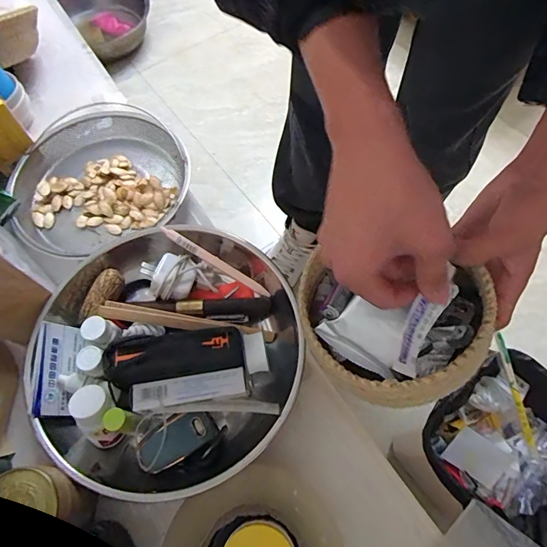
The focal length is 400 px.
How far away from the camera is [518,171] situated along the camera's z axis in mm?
325

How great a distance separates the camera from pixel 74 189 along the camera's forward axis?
1.655 ft

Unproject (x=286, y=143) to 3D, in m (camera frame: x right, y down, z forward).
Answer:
(0.025, -0.252, 0.776)

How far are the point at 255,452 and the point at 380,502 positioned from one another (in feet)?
0.44

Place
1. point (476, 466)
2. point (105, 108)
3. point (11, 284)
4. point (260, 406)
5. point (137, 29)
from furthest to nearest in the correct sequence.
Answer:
point (137, 29), point (476, 466), point (105, 108), point (11, 284), point (260, 406)

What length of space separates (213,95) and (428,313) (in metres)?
1.12

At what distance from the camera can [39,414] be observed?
353mm

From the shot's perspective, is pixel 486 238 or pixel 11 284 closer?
pixel 486 238

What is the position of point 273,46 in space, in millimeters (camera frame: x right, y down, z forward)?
(1, -752, 1331)

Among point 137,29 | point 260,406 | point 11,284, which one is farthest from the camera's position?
point 137,29

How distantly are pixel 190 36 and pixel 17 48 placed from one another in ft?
3.48

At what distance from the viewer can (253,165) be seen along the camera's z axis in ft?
3.69

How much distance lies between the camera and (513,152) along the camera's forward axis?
0.56 m

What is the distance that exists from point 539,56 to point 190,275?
13.63 inches

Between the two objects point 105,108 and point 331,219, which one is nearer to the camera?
point 331,219

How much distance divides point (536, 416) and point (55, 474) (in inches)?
27.53

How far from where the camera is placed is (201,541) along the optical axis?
1.024ft

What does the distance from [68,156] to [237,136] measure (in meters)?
0.69

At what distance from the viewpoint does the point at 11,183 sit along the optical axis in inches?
18.90

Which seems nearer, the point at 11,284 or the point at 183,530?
the point at 183,530

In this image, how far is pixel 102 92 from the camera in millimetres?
584

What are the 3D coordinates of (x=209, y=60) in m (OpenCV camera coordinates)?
(-0.207, -0.684, 1.289)

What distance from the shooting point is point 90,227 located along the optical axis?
487mm
